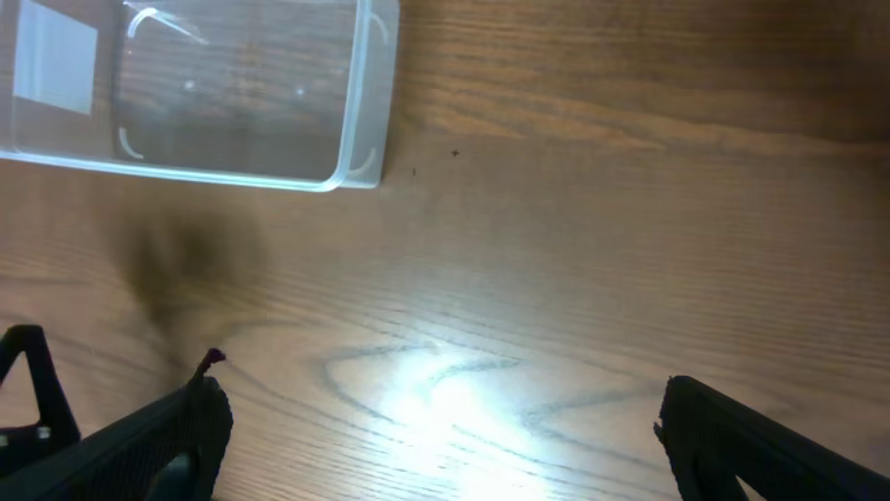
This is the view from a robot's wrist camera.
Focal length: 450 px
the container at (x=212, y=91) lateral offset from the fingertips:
Left 22.0 cm
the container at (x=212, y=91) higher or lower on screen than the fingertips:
Higher
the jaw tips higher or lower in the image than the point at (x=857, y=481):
Higher
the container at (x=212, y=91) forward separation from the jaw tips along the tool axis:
37.6 cm
